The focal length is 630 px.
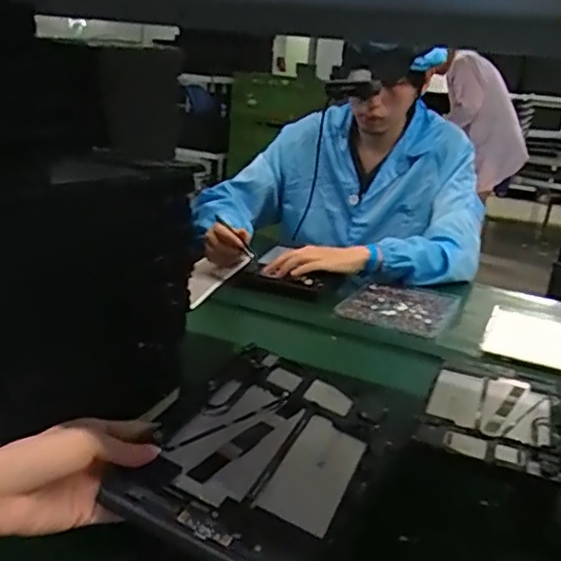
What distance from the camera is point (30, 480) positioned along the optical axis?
381 mm

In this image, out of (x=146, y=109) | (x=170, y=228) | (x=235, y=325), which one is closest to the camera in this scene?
(x=170, y=228)

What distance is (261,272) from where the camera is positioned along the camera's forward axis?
3.659 feet

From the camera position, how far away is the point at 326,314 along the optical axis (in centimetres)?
102.0

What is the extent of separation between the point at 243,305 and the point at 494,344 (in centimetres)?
40.8

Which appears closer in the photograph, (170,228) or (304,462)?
(304,462)

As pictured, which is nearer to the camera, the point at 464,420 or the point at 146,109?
the point at 464,420

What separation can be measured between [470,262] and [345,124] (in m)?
0.437

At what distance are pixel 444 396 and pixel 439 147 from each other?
2.639ft

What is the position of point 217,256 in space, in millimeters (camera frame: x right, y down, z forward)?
(-114, -43, 1141)

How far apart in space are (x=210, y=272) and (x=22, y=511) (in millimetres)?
800

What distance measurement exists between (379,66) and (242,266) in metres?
0.457

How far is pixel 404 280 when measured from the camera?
1187mm

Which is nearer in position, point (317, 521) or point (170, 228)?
point (317, 521)

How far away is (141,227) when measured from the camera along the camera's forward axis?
545 millimetres

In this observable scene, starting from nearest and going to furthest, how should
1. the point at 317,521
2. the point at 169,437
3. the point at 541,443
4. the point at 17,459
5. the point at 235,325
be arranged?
the point at 17,459
the point at 317,521
the point at 169,437
the point at 541,443
the point at 235,325

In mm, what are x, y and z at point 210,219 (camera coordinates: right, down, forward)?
(-146, -126, 1301)

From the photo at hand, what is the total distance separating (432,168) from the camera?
138.3 cm

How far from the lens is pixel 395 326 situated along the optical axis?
0.988 metres

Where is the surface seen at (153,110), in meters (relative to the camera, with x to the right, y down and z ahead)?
(-0.298, -0.399, 1.485)

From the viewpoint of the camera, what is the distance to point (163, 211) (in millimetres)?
558

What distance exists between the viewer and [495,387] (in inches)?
30.70

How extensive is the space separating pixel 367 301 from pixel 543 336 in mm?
288
